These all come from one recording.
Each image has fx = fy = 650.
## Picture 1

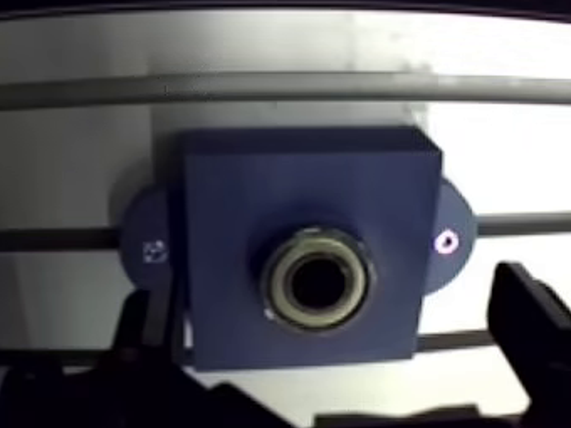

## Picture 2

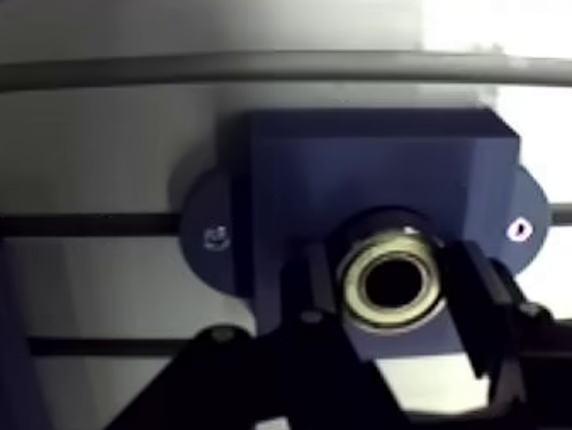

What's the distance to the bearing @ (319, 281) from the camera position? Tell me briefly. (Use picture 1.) Close to 18.8 centimetres.
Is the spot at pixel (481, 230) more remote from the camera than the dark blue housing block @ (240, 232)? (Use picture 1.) yes
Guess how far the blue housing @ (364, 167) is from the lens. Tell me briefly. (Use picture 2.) Close to 17.1 centimetres.
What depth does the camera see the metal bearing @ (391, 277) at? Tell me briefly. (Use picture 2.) Close to 17.9 centimetres.
